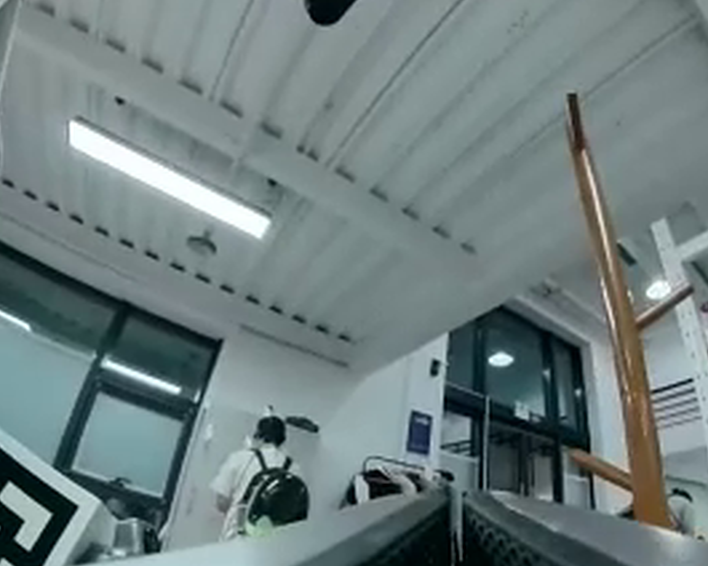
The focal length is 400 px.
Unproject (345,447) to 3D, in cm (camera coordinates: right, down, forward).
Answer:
(-11.1, 152.0, 364.3)

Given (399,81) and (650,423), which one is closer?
(650,423)

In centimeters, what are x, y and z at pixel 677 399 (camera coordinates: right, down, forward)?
(544.0, 206.1, 534.7)

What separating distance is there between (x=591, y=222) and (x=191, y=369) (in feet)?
12.214

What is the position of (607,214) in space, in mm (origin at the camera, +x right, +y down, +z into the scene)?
(333, -94, 462)

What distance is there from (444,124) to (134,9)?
1.659 meters

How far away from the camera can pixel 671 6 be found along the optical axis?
3.679 feet

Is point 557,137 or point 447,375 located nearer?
point 557,137

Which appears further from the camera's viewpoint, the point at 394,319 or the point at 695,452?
the point at 695,452

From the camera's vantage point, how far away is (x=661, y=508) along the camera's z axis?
0.256 m

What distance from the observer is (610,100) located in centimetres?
154.2

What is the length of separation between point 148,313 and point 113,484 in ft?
4.860

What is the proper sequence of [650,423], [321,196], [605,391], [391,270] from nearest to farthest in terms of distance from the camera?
1. [650,423]
2. [321,196]
3. [391,270]
4. [605,391]

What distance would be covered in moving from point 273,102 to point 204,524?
2588 mm

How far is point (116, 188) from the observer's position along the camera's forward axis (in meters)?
2.847

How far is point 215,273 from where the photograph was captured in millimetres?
3484

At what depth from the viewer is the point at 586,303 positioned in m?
5.834

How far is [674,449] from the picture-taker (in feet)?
16.479

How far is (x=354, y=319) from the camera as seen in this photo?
3.650 meters

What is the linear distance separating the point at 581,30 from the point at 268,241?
7.791 ft

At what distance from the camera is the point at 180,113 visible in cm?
200.6

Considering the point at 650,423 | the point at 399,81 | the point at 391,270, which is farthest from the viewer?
the point at 391,270

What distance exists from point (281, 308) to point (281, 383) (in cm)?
67.4
